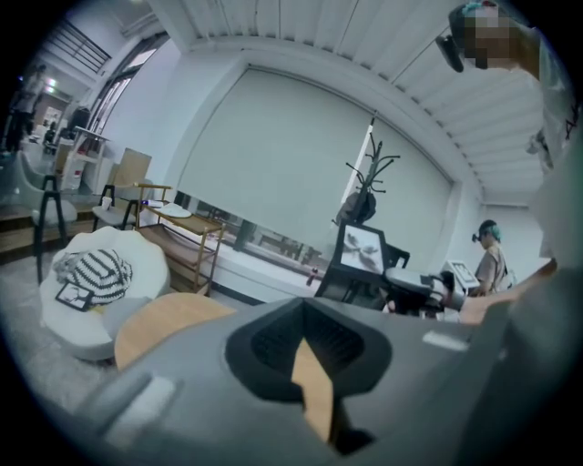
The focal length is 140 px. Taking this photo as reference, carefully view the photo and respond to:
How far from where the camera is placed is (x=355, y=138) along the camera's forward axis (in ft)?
4.574

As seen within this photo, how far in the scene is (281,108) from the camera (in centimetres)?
127.2

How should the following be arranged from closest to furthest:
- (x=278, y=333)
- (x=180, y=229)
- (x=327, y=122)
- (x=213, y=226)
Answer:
(x=278, y=333) → (x=213, y=226) → (x=180, y=229) → (x=327, y=122)

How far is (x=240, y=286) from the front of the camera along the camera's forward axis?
1224 mm

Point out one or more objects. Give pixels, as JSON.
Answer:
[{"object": "table", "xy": [163, 320]}]

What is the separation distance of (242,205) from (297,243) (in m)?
0.735

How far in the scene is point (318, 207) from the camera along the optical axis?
4.686 ft

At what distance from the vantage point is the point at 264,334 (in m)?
0.069

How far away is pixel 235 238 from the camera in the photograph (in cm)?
153.1

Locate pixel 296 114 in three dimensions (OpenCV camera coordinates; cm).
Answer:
(-3.4, -129.7, 129.7)

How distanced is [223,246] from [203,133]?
1.341m

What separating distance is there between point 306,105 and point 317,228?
147.8cm

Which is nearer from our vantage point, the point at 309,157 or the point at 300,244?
the point at 309,157

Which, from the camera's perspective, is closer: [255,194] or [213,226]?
[213,226]

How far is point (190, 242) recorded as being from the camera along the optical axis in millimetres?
1015

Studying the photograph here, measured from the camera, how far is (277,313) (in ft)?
0.255

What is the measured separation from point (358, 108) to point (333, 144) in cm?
71.4

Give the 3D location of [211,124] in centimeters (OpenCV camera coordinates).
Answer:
(-101.7, -120.4, 120.1)
